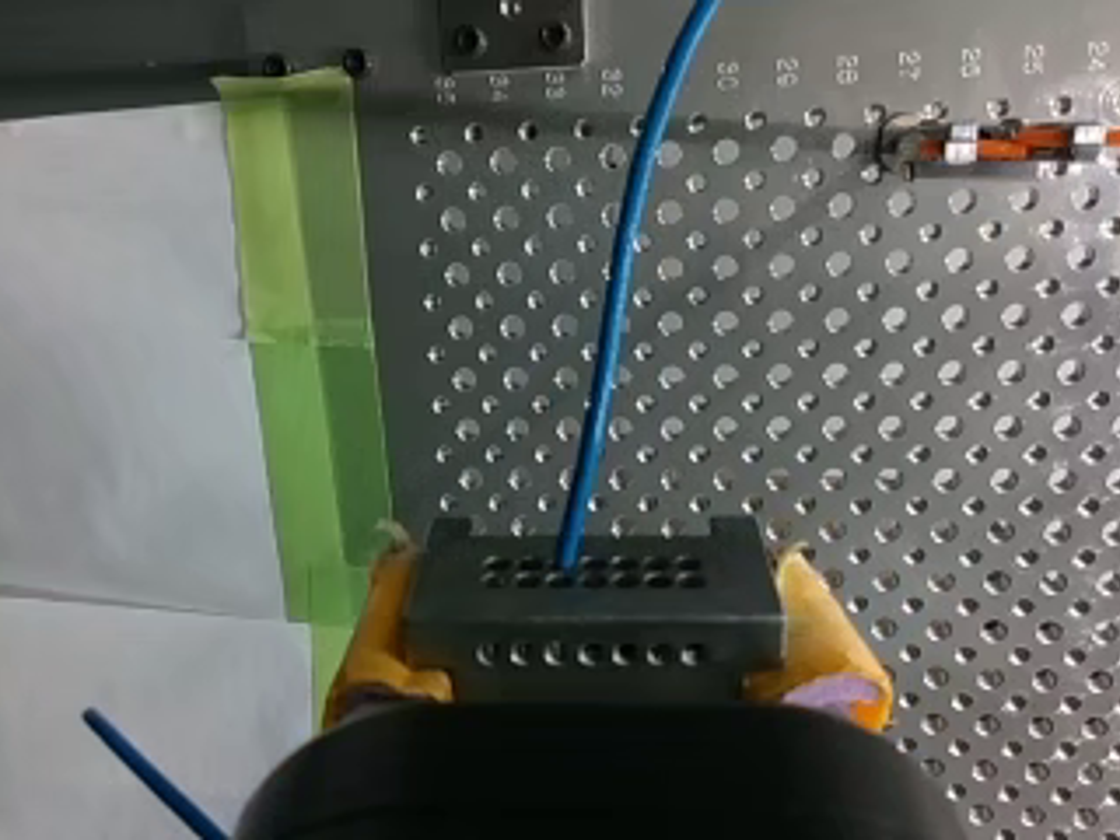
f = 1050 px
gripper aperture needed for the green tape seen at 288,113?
Side to side, the width of the green tape seen at 288,113 is about 0.050 m.

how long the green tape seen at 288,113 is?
End to end, the green tape seen at 288,113 spans about 0.217 m.

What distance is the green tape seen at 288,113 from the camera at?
Measured from the camera, the green tape seen at 288,113 is 0.387 m away.

